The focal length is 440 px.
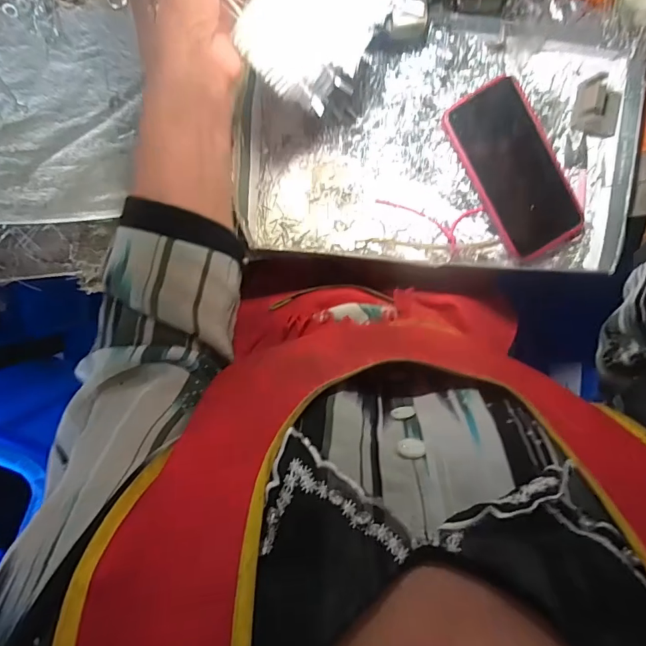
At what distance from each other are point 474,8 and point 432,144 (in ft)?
0.396

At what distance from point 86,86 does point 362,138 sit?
25.6cm

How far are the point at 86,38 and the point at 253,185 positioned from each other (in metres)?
0.198

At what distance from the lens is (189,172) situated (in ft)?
0.909

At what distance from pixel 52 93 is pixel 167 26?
0.221 m

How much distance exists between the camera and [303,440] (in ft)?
0.579

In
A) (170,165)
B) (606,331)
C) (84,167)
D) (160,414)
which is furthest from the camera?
(84,167)

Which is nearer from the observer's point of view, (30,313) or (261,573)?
(261,573)

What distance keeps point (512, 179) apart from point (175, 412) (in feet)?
1.521

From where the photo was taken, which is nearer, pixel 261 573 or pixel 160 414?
pixel 261 573

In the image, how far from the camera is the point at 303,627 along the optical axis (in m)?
0.144

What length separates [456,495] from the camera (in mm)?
175

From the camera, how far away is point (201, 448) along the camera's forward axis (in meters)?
0.200

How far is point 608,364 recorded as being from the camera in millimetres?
345

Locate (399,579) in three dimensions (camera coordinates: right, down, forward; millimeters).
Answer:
(27, 89, 152)

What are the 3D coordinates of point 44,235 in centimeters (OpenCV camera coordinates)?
(-26.0, -8.2, 41.1)

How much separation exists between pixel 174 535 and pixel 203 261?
0.173m

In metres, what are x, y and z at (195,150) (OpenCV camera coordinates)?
(-0.080, -0.108, 0.275)

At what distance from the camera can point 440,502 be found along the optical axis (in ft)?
0.566

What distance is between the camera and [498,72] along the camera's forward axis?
1.344ft

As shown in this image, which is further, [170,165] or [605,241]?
[605,241]

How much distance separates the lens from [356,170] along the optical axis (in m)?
0.412

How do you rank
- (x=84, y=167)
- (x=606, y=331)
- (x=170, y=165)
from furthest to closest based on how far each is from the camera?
(x=84, y=167) → (x=606, y=331) → (x=170, y=165)
